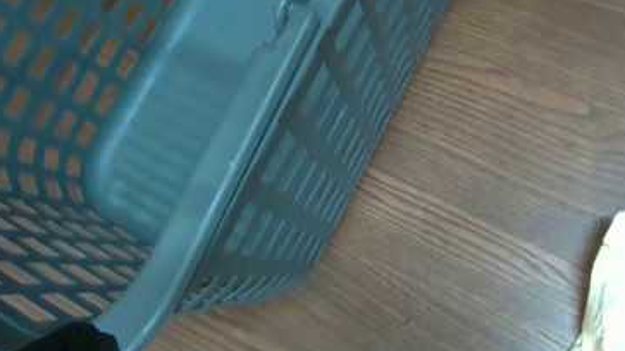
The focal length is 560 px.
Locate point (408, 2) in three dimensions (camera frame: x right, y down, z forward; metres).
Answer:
(0.058, -0.103, 0.325)

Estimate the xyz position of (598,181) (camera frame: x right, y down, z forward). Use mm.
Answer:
(220, 5, 408)

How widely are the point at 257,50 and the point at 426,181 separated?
28.0 centimetres

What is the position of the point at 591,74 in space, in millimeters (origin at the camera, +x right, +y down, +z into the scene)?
(226, -82, 428)

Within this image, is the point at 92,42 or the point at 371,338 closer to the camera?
the point at 371,338

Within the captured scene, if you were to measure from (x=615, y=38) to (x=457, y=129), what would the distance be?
150mm

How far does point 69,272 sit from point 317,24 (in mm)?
226

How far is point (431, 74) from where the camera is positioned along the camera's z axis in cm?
46.9

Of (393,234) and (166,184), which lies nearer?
(393,234)

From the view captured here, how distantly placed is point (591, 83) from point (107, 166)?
16.32 inches

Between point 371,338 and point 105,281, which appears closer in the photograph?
point 105,281

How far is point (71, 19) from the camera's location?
444 mm

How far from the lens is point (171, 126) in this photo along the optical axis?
19.95 inches

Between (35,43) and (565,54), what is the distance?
41.0 centimetres

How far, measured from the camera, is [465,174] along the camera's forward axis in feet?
1.441

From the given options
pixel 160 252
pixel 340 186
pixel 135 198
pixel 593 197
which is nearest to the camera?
pixel 160 252

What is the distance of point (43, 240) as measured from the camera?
0.369 meters

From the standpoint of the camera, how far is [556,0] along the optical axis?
452mm

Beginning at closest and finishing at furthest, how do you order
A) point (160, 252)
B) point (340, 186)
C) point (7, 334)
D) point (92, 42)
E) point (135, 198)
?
point (160, 252) → point (7, 334) → point (340, 186) → point (92, 42) → point (135, 198)

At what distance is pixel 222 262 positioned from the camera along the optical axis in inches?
10.23

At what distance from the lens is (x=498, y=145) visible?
43.7cm

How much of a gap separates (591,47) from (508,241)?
17.6 cm

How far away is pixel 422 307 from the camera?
0.426 m
